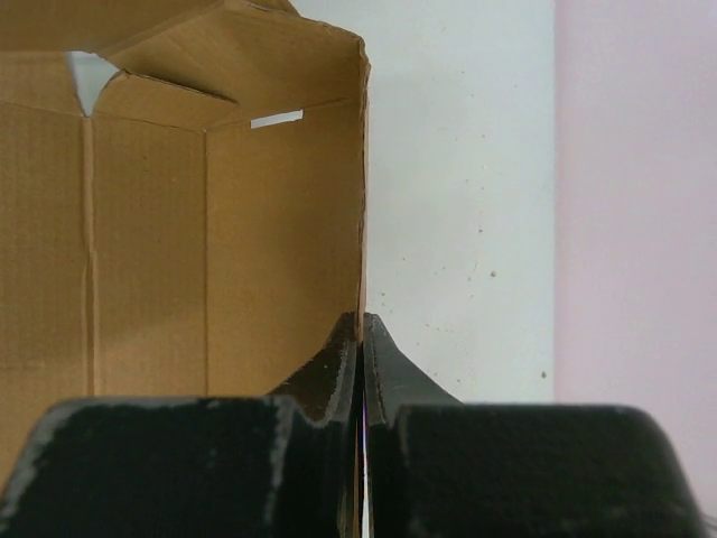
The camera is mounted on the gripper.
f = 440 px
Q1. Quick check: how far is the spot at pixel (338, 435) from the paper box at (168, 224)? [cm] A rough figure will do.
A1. 20 cm

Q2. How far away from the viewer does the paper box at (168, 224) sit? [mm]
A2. Approximately 226 mm.

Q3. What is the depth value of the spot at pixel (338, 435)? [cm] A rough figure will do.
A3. Somewhere near 5 cm.

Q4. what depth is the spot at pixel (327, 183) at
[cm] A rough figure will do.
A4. I'd say 21 cm.

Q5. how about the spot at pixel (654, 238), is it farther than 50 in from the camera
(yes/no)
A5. No

